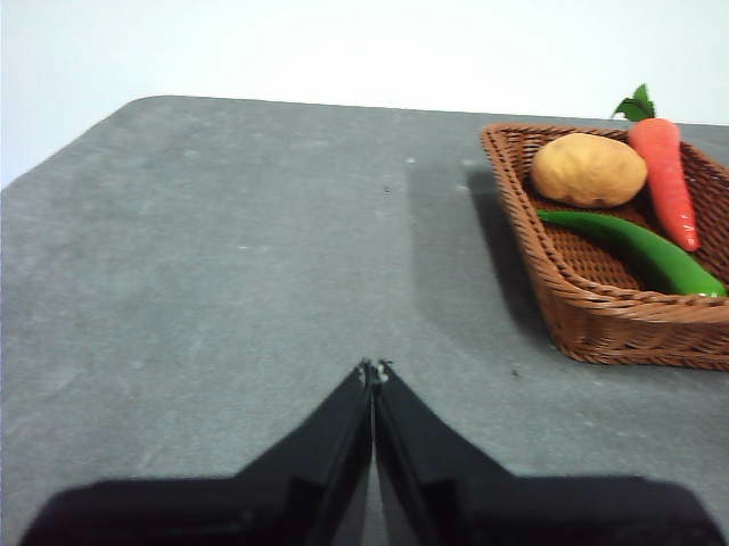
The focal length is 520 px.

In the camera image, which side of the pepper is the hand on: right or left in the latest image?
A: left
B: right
A
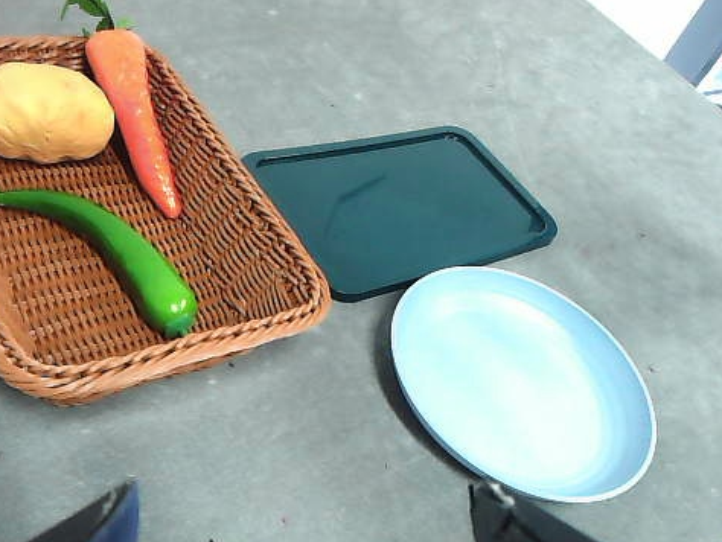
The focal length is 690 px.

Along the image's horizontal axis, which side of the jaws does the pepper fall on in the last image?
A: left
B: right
A
